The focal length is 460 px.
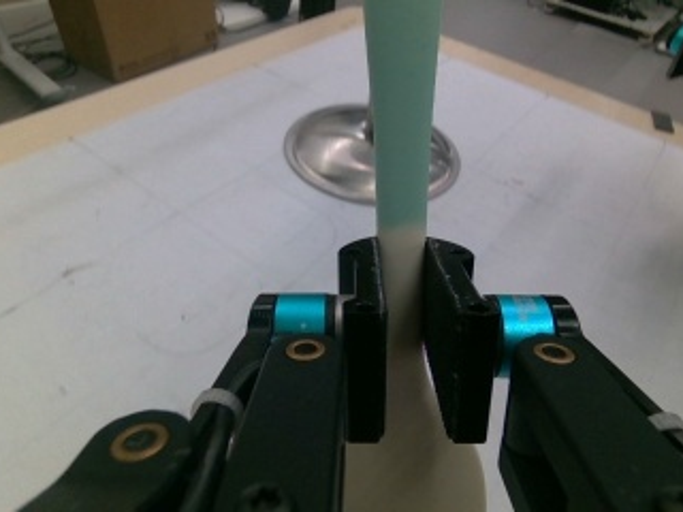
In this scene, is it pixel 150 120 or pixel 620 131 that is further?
pixel 620 131

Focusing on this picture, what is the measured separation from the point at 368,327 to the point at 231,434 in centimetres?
2.6

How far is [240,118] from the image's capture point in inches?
16.48

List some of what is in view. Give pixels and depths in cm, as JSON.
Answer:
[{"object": "spatula", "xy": [400, 161], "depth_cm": 8.8}]

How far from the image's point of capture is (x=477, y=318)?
7.2cm

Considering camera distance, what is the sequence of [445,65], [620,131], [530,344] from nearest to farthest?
[530,344] < [620,131] < [445,65]

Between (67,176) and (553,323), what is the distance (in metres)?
0.36

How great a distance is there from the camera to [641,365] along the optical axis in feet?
0.87

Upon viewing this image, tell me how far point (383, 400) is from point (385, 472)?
1.00 inches

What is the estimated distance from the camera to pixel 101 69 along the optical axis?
173.4 cm

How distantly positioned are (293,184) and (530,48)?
2450 mm

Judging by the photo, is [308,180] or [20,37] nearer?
[308,180]

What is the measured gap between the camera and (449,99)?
48.1 centimetres

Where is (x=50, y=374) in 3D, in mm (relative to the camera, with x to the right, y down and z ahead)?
(-143, 58, 231)

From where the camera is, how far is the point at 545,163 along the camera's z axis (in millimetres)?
412

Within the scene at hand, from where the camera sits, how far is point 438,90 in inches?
19.49

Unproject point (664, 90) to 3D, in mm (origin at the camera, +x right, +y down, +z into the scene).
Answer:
(1537, -786, 2133)

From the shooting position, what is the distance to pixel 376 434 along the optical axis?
78 mm
